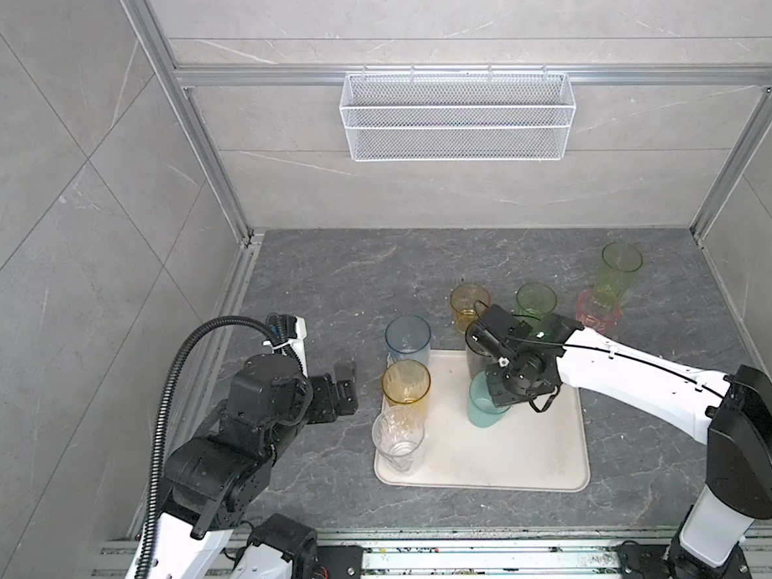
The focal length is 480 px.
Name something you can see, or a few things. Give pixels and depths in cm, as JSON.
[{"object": "short clear glass", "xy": [397, 442], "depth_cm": 87.8}, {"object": "tall blue glass", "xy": [408, 331], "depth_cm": 87.4}]
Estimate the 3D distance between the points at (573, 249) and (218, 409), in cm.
91.5
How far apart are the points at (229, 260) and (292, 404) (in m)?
0.84
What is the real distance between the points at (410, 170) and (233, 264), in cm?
52.7
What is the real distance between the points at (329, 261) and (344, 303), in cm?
13.6
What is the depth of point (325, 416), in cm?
61.4
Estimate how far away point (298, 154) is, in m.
1.09
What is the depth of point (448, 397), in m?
0.94
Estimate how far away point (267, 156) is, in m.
1.10
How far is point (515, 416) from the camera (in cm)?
91.8
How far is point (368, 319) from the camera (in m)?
1.06
